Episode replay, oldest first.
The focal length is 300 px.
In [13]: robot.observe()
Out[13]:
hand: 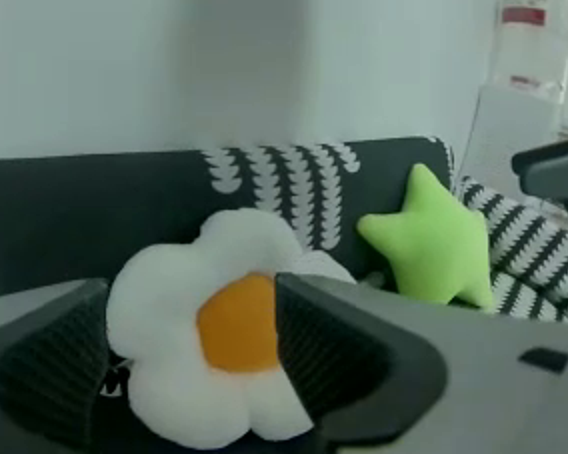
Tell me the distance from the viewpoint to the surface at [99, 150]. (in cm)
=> 31.4
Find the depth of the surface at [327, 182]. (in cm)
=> 51.2
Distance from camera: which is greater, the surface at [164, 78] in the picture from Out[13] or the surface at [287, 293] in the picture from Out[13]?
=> surface at [164, 78] in the picture from Out[13]
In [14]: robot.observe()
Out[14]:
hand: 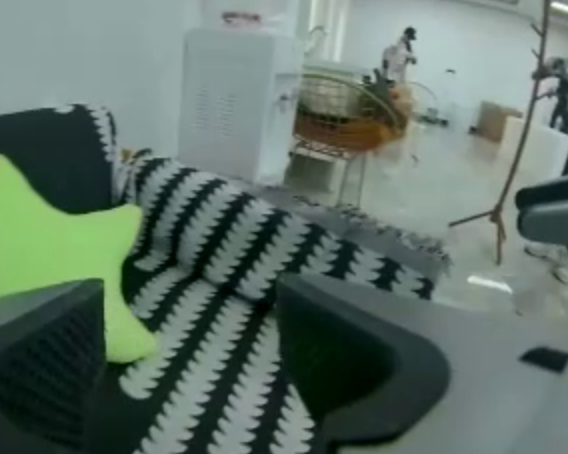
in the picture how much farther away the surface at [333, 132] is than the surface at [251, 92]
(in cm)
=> 43.0
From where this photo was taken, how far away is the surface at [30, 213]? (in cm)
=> 28.8
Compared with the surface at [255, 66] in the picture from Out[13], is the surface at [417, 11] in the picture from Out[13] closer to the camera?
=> No.
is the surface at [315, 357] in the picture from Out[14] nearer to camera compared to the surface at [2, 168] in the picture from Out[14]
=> Yes.
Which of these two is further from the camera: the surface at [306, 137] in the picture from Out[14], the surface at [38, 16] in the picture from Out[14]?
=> surface at [306, 137] in the picture from Out[14]
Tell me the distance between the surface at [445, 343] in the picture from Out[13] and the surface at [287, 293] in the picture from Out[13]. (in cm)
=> 4.5
